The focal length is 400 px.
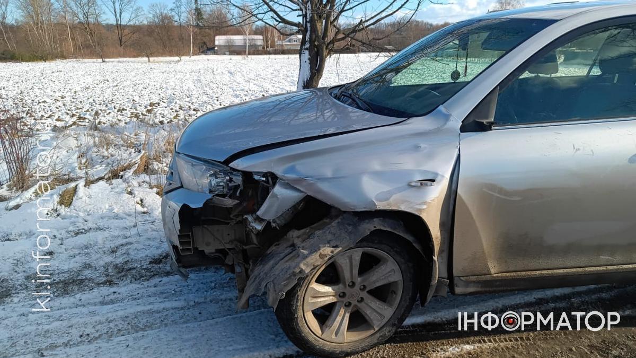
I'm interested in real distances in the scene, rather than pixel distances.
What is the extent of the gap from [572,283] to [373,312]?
3.98ft

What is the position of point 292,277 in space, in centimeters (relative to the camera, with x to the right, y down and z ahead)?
(-14, 52, 214)

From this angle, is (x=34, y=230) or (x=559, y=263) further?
(x=34, y=230)

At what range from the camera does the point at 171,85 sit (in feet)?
62.8

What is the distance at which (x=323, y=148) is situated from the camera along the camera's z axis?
2152mm

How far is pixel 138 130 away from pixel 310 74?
3649 millimetres

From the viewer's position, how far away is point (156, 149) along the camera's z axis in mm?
6141

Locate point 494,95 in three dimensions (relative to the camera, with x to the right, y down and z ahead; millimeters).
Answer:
(991, -470, 2268)

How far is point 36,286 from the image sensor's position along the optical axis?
123 inches

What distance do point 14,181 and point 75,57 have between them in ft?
177

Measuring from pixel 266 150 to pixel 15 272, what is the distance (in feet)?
8.43

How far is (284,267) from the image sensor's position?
85.3 inches

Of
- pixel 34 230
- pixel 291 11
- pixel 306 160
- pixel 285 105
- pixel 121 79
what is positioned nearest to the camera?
pixel 306 160

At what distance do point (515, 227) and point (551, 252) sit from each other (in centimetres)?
31

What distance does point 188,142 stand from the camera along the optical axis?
2793 mm

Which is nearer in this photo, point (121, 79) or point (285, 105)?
point (285, 105)

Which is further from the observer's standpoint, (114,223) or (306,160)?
(114,223)

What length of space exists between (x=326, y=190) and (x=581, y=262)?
5.27ft

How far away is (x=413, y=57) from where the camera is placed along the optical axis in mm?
3191

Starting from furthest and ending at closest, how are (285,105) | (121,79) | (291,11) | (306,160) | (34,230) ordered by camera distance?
(121,79), (291,11), (34,230), (285,105), (306,160)

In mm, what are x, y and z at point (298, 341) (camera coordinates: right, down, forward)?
(-111, 929, 2314)

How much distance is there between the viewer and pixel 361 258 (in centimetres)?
239

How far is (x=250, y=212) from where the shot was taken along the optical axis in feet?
7.95
